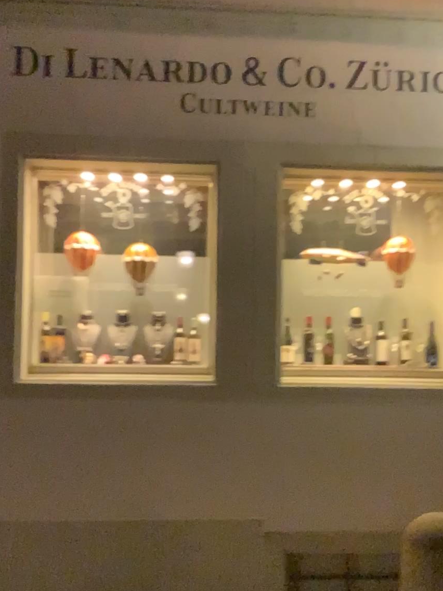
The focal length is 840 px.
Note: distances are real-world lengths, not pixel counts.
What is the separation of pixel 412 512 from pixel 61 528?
6.30 feet

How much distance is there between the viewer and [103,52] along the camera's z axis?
472 cm

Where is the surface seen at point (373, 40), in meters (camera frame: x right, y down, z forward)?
(0.87, -1.46, 4.80)

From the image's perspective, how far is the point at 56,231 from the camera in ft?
16.1

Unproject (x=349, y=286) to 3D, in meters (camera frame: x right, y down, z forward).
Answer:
(0.74, -0.05, 4.81)

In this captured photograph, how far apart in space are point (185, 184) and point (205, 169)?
0.17 metres

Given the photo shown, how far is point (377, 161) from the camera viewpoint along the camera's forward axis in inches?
187

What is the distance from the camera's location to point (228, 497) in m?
4.56

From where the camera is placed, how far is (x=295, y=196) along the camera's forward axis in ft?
15.4

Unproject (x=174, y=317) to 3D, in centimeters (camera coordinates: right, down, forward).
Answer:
(-27, 13, 488)

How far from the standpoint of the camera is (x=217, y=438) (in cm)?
459

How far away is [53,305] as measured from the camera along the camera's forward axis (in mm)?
4911

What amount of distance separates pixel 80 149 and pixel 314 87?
1.36 m

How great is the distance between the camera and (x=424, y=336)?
4.82 metres

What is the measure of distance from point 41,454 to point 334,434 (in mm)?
1602

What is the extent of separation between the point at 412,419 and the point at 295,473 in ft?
2.39

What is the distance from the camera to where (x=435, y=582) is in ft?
12.2
